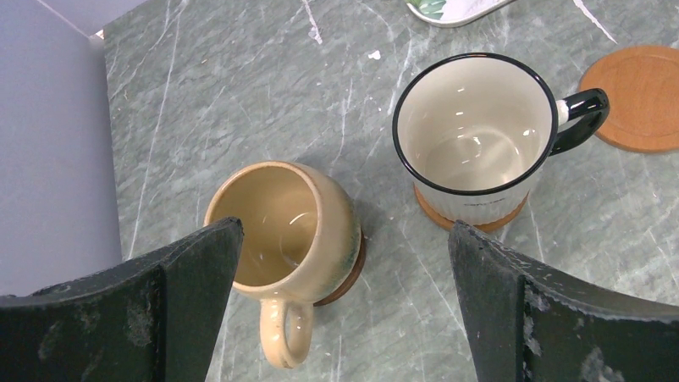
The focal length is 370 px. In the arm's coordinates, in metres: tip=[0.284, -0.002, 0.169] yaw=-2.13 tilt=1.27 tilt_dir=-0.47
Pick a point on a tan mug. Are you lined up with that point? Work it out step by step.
Tan mug: pixel (283, 230)
Going straight down, the gripper lands at: (408, 271)
Offset right in the image ≈ -0.098 m
Offset up in the image ≈ 0.033 m
Image right, in the arm's axes = (cos(yaw), sin(yaw)) = (cos(-2.13), sin(-2.13)) = (-0.531, -0.848)
Image up, in the arm's axes = (-sin(yaw), cos(yaw)) = (0.848, -0.531)
Move = offset right × image right + offset up × image up = -0.098 × (-0.531, -0.848) + 0.033 × (0.848, -0.531) = (0.080, 0.066) m
Goal = tip + move = (0.284, -0.002) + (0.080, 0.066) = (0.364, 0.064) m
Length of the move = √(0.080² + 0.066²) = 0.104 m
Lined up (within 0.02 m)? 0.104 ≥ 0.02, so no
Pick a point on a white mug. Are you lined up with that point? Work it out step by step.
White mug: pixel (469, 137)
Going straight down, the gripper lands at: (408, 271)
Offset right in the image ≈ 0.057 m
Offset up in the image ≈ 0.097 m
Image right, in the arm's axes = (cos(yaw), sin(yaw)) = (cos(-2.13), sin(-2.13)) = (-0.531, -0.848)
Image up, in the arm's axes = (-sin(yaw), cos(yaw)) = (0.848, -0.531)
Move = offset right × image right + offset up × image up = 0.057 × (-0.531, -0.848) + 0.097 × (0.848, -0.531) = (0.052, -0.100) m
Goal = tip + move = (0.284, -0.002) + (0.052, -0.100) = (0.336, -0.102) m
Length of the move = √(0.052² + (-0.100)²) = 0.113 m
Lined up (within 0.02 m)? 0.113 ≥ 0.02, so no
